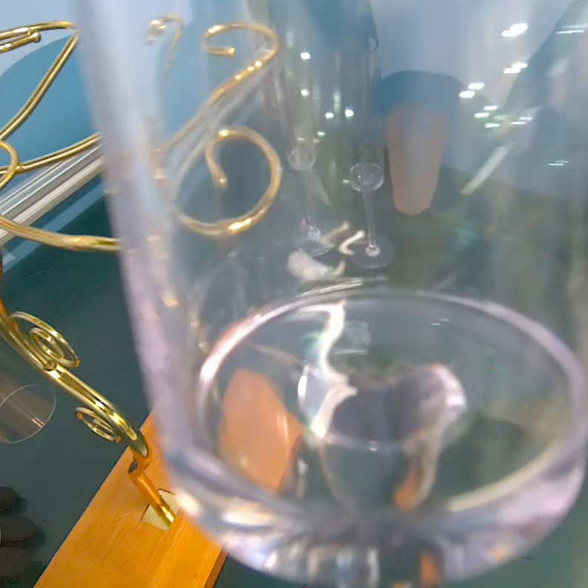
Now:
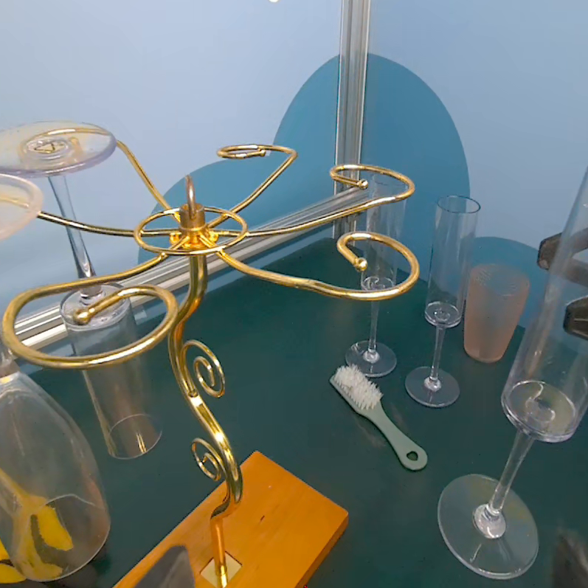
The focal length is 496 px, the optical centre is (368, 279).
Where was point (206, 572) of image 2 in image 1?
[147, 517]
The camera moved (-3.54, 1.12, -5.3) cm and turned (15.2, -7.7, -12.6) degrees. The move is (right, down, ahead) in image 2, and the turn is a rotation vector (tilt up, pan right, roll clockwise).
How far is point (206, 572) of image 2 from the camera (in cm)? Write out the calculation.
Same point in image 1: (147, 517)
Lens distortion: small, but non-square pixels can throw off triangulation
Depth ≈ 41.6 cm
